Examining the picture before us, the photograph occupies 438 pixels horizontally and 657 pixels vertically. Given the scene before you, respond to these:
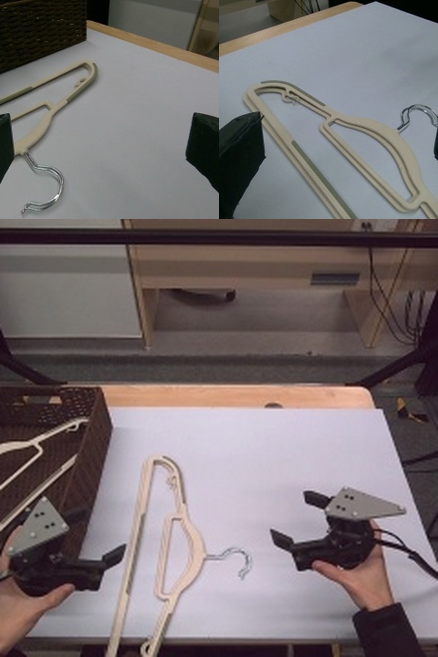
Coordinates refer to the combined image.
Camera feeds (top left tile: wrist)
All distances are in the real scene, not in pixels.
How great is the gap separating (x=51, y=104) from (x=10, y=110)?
68mm

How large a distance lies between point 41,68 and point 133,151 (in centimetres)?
27.1

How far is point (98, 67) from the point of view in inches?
16.34

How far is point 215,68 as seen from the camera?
0.456 meters

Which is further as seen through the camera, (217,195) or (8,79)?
(8,79)

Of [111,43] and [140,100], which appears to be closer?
[140,100]

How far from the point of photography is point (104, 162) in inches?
9.58

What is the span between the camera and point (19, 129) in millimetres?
276

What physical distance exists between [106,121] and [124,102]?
54 mm

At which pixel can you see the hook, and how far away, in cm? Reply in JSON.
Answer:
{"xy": [59, 180], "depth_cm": 22.1}

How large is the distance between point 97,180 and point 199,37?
150.6 cm

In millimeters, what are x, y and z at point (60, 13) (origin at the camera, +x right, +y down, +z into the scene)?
(-107, -211, 423)

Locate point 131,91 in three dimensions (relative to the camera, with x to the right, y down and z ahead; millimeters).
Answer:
(38, -31, 355)

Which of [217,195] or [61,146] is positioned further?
[61,146]

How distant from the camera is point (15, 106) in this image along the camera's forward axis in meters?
0.314

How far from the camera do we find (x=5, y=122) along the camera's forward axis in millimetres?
79

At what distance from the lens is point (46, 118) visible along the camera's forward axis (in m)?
0.290

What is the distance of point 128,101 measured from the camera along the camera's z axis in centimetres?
33.3
